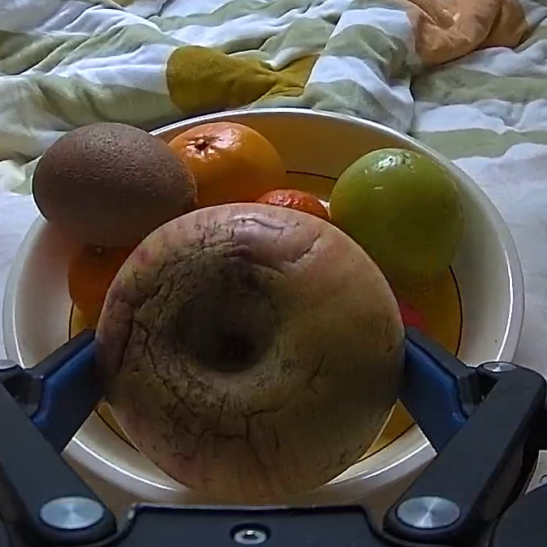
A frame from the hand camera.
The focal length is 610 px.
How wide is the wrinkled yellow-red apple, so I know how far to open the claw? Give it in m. 0.06 meters
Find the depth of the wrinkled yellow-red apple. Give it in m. 0.11 meters
